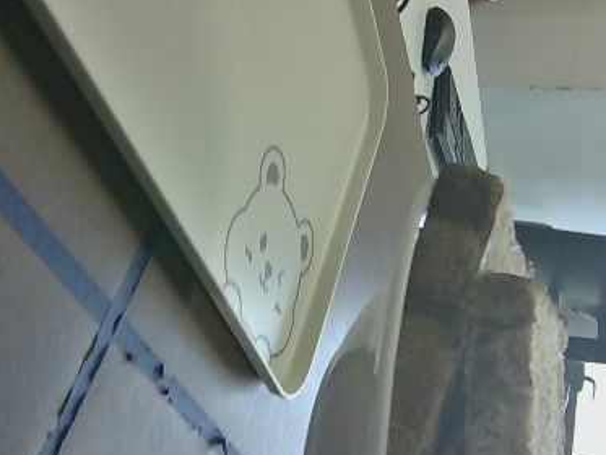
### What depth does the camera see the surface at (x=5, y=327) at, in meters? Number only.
0.22

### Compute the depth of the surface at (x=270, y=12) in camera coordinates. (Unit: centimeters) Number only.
37

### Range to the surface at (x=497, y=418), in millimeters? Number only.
169

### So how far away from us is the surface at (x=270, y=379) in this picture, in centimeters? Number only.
38

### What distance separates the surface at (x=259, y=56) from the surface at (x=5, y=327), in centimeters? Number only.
19

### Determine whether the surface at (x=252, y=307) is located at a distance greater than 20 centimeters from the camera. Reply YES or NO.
YES

